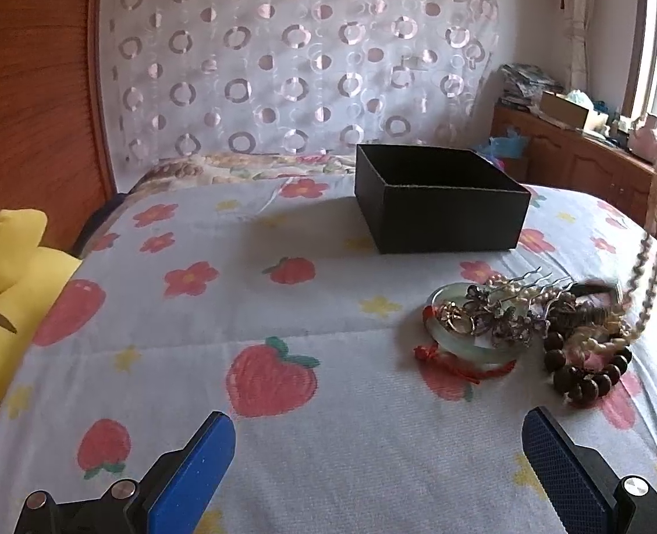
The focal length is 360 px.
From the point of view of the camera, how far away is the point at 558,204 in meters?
0.403

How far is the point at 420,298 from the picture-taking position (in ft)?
0.772

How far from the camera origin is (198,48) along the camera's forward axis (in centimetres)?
167.0

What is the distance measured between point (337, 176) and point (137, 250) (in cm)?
24.9

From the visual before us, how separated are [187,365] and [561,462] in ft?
0.608

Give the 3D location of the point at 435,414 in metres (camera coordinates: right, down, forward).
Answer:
(0.051, 0.072, 0.158)

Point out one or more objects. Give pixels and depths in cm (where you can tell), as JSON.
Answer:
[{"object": "black open box", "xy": [439, 205], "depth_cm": 25.5}, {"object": "yellow plush toy", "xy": [2, 312]}, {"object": "strand", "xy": [638, 270]}, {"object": "wooden cabinet", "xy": [613, 173], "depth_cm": 117.7}]

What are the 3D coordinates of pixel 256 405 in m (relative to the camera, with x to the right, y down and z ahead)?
(-0.037, 0.067, 0.166)

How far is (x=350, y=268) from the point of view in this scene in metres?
0.265

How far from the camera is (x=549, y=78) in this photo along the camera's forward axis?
178.4 centimetres

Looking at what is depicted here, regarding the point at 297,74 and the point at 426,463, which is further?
the point at 297,74

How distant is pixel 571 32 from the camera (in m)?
1.468

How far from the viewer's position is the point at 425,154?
1.168 ft

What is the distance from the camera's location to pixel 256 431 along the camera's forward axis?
153 millimetres

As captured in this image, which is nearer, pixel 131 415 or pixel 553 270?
pixel 131 415

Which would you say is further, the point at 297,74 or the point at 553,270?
the point at 297,74

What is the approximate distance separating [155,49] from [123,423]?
2193 mm

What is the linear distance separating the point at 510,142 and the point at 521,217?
180.1 cm
